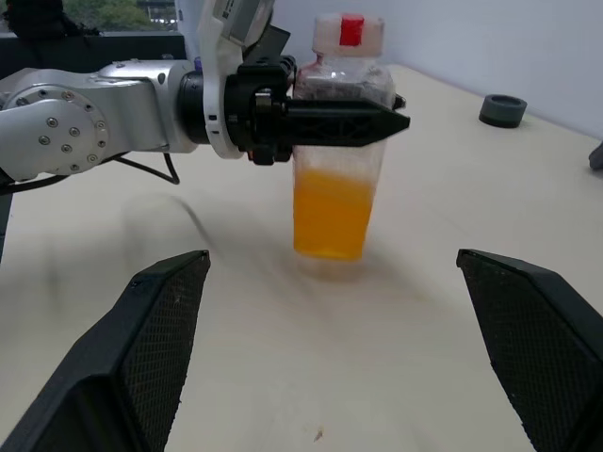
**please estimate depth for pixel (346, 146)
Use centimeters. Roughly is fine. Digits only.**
22

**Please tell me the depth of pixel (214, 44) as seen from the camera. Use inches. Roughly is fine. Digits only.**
8

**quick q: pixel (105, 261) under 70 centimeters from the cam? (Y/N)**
Y.

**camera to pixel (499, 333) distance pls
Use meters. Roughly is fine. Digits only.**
0.08

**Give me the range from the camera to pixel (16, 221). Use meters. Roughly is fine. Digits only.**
0.33

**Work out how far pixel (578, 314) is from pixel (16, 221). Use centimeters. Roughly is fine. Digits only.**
40

